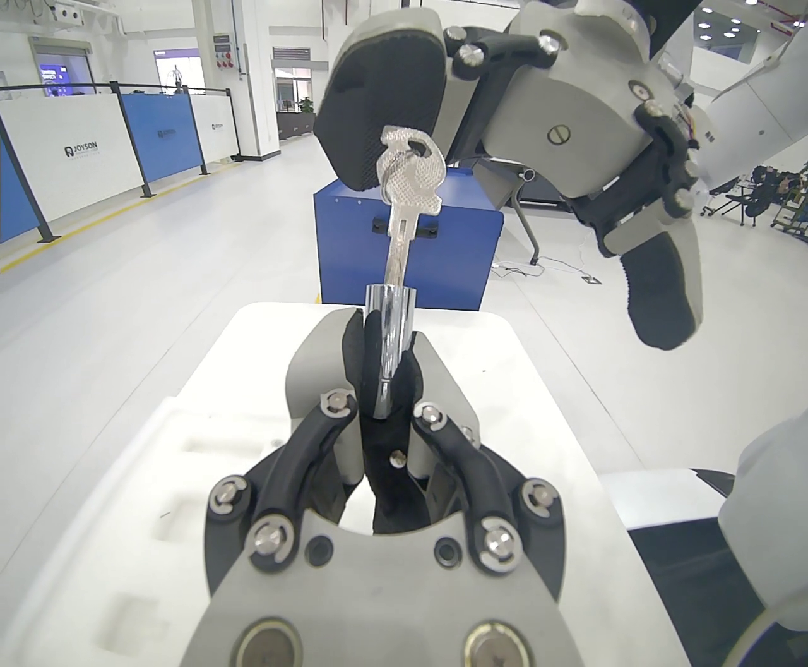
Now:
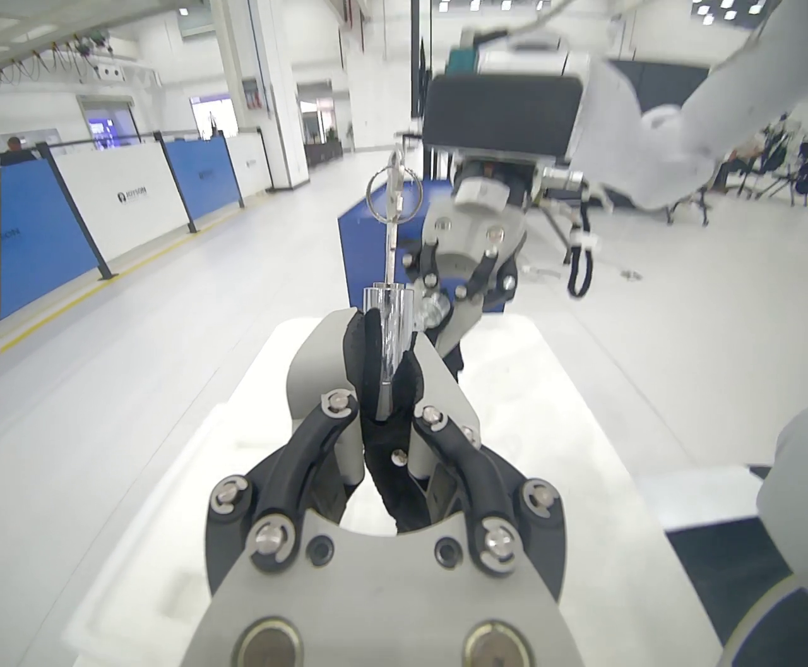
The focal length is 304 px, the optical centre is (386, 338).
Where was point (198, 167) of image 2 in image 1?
[158, 125]
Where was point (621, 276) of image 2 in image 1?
[582, 280]
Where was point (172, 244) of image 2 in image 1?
[123, 207]
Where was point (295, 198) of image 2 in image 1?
[263, 168]
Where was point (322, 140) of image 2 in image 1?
[296, 110]
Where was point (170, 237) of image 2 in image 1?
[121, 200]
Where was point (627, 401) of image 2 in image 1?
[582, 399]
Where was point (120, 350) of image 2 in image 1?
[59, 322]
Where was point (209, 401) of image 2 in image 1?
[159, 383]
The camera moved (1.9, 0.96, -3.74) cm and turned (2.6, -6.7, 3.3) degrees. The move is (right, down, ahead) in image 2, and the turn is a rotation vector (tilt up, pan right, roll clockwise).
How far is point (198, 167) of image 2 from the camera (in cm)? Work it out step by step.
In image 1: (158, 125)
Lens distortion: too large to triangulate
Depth ≈ 386.1 cm
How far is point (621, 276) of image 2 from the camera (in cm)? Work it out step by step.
In image 1: (582, 280)
Lens distortion: too large to triangulate
Depth ≈ 220.3 cm
